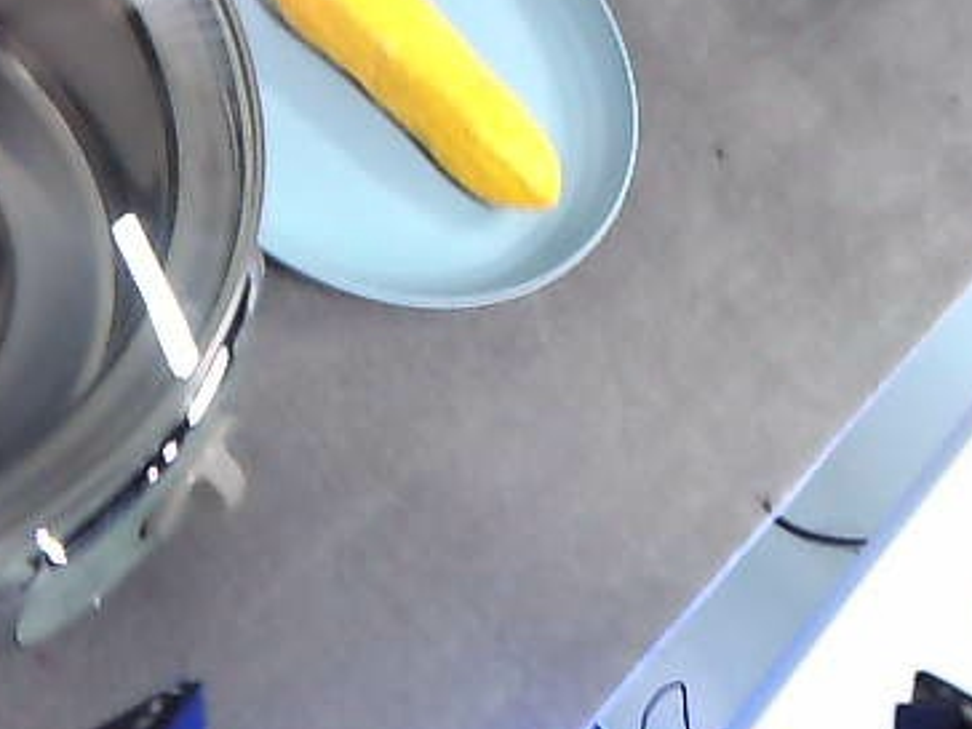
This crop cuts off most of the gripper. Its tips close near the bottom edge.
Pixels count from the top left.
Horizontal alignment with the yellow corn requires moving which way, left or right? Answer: left
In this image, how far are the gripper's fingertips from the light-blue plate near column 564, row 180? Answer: 38.0 cm
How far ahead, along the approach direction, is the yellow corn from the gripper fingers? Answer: 34.9 cm
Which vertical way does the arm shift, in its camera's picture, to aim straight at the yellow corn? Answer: up
